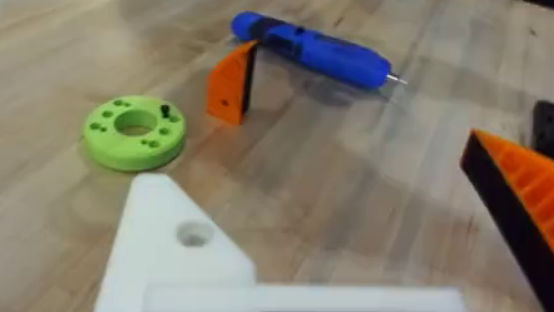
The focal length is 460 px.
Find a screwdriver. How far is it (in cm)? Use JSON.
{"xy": [341, 59], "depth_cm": 52.0}
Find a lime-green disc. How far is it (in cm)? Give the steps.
Pixel: (135, 124)
Opposite edges: (83, 133), (184, 133)
Size in pixels = 184 - 83 = 101 px
Actual size: about 8.7 cm
Distance = focal length * actual size / size in pixels = 460 * 8.7 / 101 = 39.6 cm
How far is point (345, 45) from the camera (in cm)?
52.7
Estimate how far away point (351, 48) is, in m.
0.525
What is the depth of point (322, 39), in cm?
53.8
